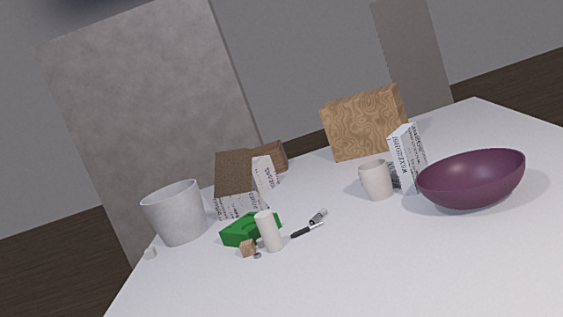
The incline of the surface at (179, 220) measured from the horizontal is 82 deg.
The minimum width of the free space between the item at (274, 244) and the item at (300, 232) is 2 centimetres.
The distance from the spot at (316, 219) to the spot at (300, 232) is 4 centimetres.
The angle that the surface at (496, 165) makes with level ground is 55 deg.
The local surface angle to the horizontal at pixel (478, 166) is 54 deg.
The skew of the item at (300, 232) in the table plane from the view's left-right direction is 17 deg.
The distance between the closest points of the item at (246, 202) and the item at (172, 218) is 2 centimetres.
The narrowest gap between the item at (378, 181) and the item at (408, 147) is 2 centimetres.
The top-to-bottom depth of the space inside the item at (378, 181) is 6 centimetres.
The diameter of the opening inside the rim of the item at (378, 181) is 6 centimetres.
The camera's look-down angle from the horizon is 13 deg.
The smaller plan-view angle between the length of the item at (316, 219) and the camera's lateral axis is 54 deg.
